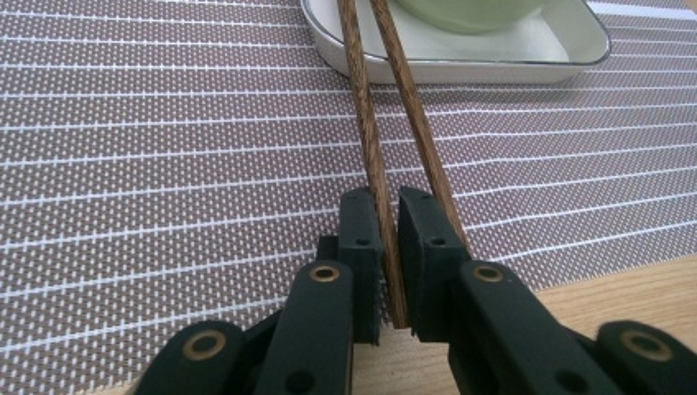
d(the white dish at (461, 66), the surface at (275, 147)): 8.0 cm
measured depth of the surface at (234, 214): 10.8 cm
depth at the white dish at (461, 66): 14.1 cm
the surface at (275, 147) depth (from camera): 12.2 cm
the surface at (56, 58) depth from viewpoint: 12.0 cm
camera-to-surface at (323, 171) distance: 12.2 cm
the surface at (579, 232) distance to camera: 13.4 cm
